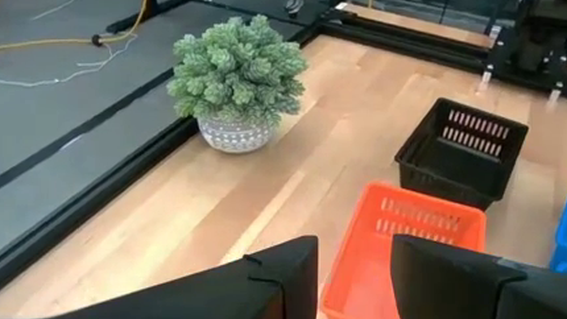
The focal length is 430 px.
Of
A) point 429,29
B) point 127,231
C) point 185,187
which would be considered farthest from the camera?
point 429,29

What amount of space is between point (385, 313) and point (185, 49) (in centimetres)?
35.3

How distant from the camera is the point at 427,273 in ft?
0.261

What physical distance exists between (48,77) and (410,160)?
2549 millimetres

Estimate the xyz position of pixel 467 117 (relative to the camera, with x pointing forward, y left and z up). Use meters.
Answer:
(0.558, -0.246, 0.055)

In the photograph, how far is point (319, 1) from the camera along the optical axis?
315.7cm

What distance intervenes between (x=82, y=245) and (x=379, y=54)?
0.619 meters

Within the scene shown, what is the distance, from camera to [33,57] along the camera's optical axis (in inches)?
106.80

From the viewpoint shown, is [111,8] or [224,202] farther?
[111,8]

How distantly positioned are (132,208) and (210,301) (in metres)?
0.450

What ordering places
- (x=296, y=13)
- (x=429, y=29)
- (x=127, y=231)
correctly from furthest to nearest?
(x=296, y=13) → (x=429, y=29) → (x=127, y=231)

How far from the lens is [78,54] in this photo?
9.021 ft

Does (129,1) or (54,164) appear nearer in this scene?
(54,164)

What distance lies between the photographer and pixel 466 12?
299.5 cm

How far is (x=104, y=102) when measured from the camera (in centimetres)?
233.9

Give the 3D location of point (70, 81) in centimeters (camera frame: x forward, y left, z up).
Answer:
(250.4, 118.6, 43.4)

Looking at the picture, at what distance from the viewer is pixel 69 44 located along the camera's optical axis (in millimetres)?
2865

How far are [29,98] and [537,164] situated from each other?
97.57 inches

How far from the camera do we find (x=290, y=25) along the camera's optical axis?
3.044m

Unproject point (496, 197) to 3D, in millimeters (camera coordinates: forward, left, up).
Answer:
(428, -222, -39)

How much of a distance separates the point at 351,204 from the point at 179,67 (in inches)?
9.83

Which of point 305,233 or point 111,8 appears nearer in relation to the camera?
point 305,233

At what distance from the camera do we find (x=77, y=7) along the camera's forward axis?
10.986 feet
